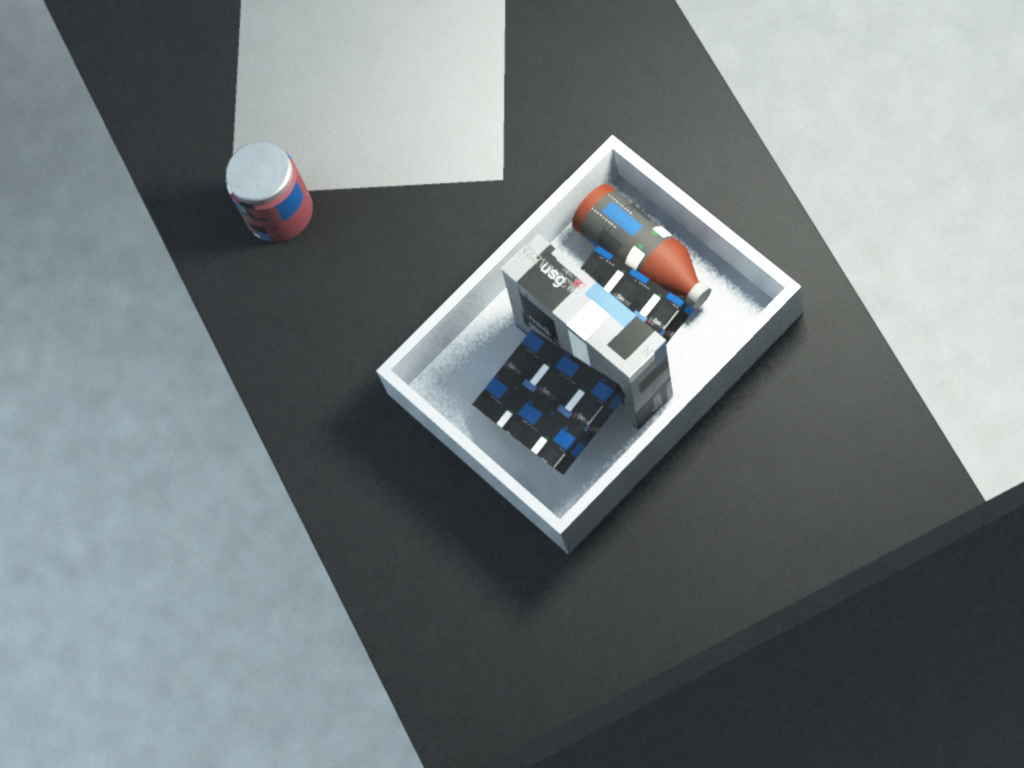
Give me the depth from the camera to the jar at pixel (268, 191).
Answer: Approx. 3.14 m.
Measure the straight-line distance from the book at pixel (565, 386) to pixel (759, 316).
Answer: Approx. 0.24 m.
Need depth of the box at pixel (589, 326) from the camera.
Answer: Approx. 2.97 m.
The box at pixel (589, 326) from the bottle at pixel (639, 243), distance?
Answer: Approx. 0.17 m.
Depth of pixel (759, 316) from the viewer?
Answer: Approx. 3.04 m.
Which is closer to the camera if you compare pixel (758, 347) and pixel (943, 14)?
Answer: Pixel (758, 347).
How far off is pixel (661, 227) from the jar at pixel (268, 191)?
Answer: Approx. 0.47 m.
